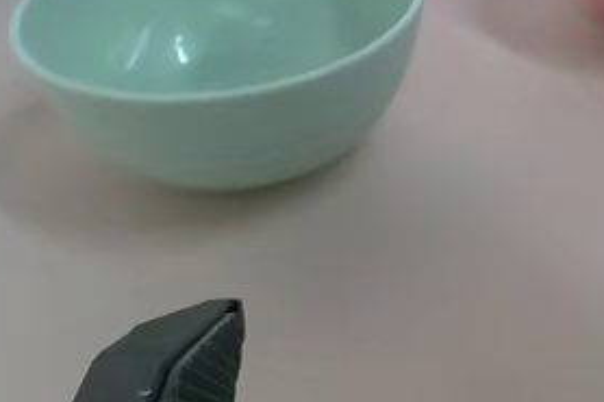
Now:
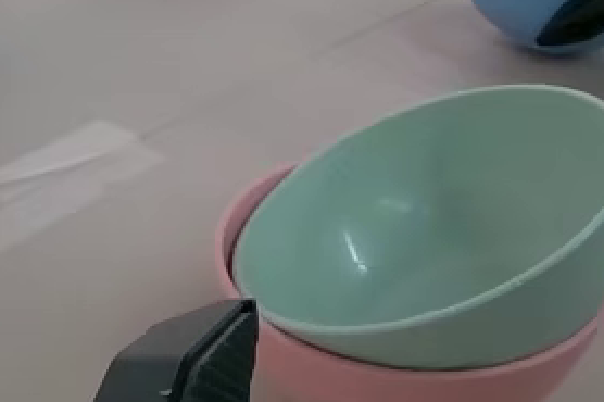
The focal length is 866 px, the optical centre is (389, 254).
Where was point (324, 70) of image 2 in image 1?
out of view
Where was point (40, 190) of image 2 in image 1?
out of view
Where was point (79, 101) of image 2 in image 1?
out of view
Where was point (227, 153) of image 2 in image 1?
out of view
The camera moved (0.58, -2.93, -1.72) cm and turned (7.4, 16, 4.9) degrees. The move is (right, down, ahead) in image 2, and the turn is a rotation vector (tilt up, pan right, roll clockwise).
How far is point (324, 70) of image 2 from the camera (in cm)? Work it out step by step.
In image 1: out of view, so can't triangulate
Depth by eye ≈ 53.0 cm
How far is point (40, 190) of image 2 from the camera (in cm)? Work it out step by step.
In image 1: out of view, so can't triangulate
Depth by eye ≈ 40.2 cm
